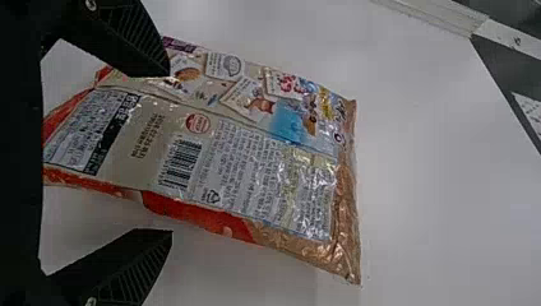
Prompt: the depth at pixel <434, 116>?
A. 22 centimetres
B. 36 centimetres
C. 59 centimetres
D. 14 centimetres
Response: B

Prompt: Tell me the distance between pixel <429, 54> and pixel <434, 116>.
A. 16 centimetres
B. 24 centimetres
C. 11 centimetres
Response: A

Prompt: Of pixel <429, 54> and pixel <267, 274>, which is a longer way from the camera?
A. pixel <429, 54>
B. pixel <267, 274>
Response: A

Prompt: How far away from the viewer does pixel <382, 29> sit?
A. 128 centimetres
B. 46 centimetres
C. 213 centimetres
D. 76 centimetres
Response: B

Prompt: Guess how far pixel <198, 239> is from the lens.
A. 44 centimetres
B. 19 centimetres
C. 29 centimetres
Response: B

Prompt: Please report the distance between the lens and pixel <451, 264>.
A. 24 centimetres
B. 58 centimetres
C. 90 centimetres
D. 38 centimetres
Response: A

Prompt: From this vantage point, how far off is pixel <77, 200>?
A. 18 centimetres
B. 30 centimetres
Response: A

